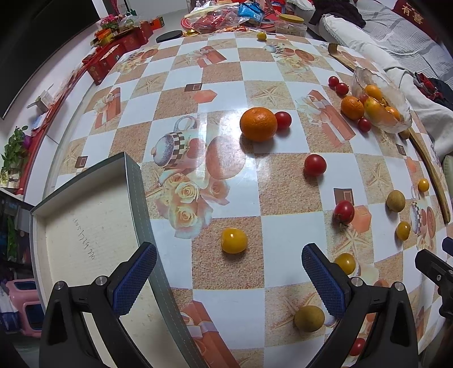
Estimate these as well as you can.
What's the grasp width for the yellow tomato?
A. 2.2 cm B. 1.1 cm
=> A.
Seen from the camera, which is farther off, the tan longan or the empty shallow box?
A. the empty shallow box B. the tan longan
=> A.
